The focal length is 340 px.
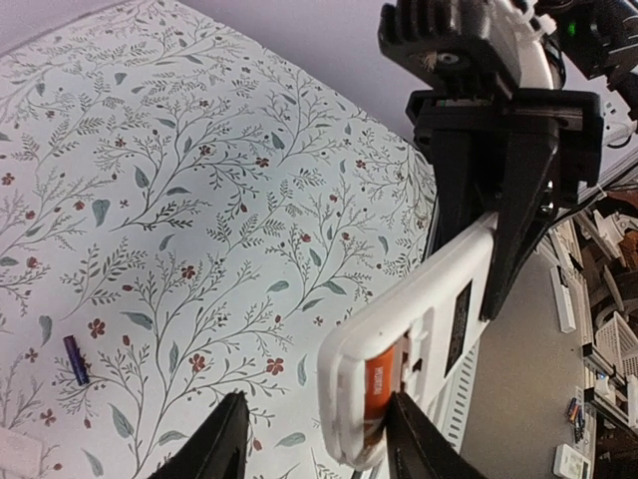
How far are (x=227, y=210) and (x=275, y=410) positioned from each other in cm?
21.7

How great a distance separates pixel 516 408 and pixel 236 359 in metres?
0.420

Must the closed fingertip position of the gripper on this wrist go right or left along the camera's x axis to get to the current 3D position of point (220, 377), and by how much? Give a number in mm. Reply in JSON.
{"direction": "left", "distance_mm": 86}

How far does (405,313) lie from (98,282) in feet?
0.954

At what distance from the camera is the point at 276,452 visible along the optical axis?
0.263 meters

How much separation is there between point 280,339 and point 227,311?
0.191 feet

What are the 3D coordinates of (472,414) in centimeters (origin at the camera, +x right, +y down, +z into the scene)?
(20.3, 23.4, 37.0)

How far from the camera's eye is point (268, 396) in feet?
0.946

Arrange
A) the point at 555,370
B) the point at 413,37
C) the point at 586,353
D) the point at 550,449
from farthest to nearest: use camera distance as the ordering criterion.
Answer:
the point at 586,353
the point at 555,370
the point at 550,449
the point at 413,37

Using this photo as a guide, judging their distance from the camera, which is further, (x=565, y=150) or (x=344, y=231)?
(x=344, y=231)

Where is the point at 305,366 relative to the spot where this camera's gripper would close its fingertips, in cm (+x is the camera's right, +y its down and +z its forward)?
(-1.1, 7.8, 22.6)

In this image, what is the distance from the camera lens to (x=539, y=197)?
0.389 feet

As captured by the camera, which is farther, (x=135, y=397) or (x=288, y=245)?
(x=288, y=245)

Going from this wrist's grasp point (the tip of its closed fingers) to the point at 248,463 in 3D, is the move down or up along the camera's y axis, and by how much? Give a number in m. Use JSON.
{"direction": "down", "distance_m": 0.147}

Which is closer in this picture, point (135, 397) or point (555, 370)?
point (135, 397)

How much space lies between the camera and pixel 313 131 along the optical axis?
507 millimetres

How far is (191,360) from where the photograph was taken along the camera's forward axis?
27.5 cm

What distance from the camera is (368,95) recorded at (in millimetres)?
623

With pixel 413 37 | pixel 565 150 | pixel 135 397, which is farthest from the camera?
pixel 135 397

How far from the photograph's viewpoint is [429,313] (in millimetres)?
90

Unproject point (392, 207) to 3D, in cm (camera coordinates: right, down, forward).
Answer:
(11.3, -4.1, 49.7)

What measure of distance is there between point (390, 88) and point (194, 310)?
52.7 cm

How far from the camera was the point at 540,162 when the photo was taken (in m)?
0.114

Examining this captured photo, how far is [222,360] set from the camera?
0.288 m

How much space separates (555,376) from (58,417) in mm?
723

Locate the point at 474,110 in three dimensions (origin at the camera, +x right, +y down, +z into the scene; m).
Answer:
(0.072, -0.056, 0.136)

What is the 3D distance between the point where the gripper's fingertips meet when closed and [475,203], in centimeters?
11.6
